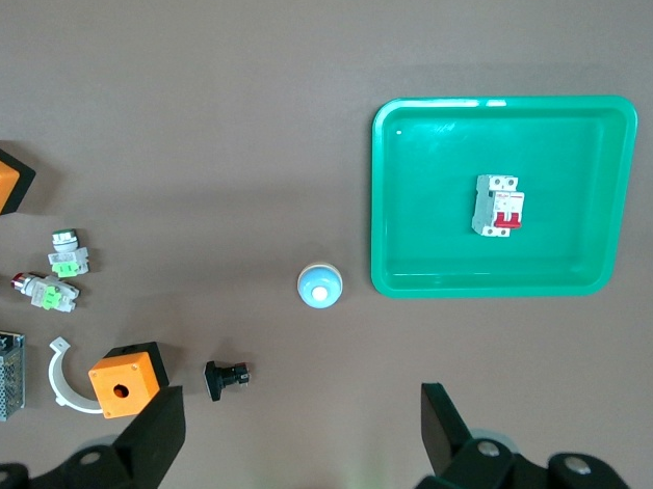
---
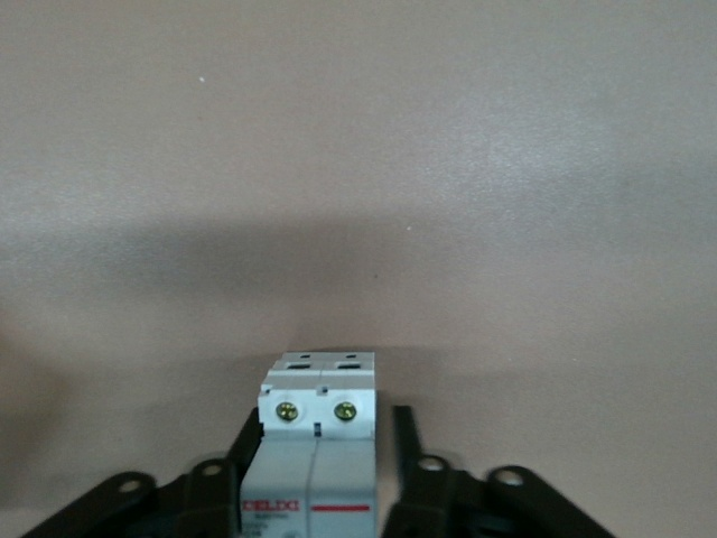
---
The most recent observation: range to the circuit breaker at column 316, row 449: 129 mm
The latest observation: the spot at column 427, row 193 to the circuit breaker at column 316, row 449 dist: 98 mm
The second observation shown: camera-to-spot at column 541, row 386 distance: 172 mm
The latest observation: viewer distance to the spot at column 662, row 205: 162 mm
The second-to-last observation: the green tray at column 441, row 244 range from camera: 572 mm
